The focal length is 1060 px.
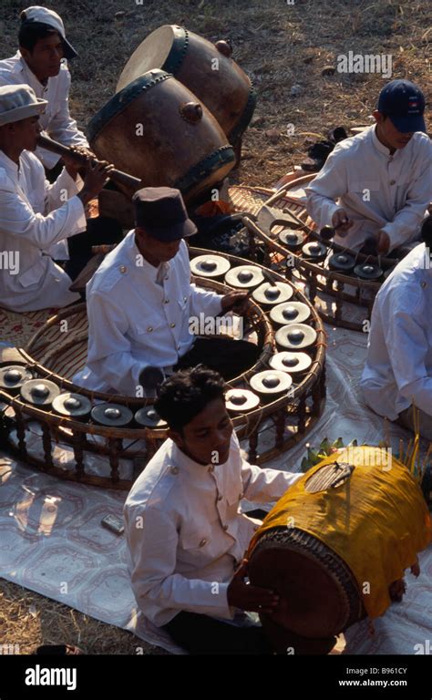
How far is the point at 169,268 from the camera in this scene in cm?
498

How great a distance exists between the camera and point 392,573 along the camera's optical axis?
3.55m

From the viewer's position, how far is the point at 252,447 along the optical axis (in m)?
4.82

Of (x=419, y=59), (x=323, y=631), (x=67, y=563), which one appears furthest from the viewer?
(x=419, y=59)

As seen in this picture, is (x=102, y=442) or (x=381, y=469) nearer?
(x=381, y=469)

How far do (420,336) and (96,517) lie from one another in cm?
166

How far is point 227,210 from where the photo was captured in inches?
262

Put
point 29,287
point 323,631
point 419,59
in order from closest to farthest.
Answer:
point 323,631 < point 29,287 < point 419,59

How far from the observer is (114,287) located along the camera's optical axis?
15.7 ft

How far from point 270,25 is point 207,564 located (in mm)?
7212

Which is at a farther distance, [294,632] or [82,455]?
[82,455]

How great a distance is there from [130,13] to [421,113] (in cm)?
525

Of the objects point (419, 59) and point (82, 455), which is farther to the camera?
point (419, 59)

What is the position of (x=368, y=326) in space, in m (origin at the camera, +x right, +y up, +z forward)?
(0.84, 0.13, 5.80)

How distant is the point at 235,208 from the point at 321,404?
7.46 feet

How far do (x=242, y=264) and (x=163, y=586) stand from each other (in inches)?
102

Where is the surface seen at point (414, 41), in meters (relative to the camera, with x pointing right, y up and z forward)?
(1.80, 2.80, 9.59)

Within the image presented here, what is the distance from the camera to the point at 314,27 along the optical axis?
32.4ft

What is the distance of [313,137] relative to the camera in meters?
8.14

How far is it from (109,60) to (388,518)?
6786mm

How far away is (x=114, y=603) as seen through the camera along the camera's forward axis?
4.16 meters

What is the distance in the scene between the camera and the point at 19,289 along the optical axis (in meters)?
5.86

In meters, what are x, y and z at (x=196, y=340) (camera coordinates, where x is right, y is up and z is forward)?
(-0.10, 0.05, 5.22)
